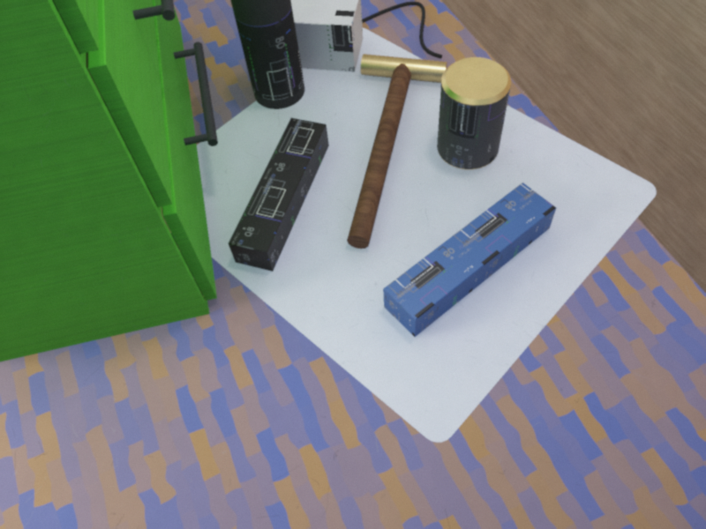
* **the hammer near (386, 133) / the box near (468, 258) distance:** 20.6 centimeters
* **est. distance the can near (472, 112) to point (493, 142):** 6.3 centimeters
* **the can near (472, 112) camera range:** 68.8 centimeters
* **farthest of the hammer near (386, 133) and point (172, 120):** the hammer near (386, 133)
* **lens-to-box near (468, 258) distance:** 65.7 centimeters
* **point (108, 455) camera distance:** 60.9 centimeters
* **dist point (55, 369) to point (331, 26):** 51.6 centimeters
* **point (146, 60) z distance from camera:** 58.6 centimeters
